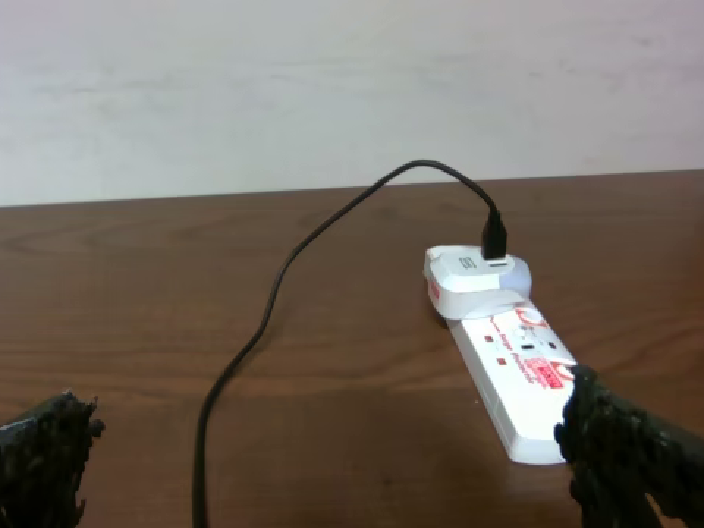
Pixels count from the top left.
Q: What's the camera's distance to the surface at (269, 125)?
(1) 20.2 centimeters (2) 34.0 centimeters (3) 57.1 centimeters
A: 3
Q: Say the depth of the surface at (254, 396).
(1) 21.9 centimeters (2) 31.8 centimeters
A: 2
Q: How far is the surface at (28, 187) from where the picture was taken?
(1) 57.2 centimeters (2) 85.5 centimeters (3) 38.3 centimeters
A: 1
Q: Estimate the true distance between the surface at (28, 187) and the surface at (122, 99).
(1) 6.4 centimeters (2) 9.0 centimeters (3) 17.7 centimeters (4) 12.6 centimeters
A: 3
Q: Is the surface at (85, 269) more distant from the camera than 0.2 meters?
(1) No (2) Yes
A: 2
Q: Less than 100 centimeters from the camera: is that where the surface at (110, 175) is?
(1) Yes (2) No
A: 1
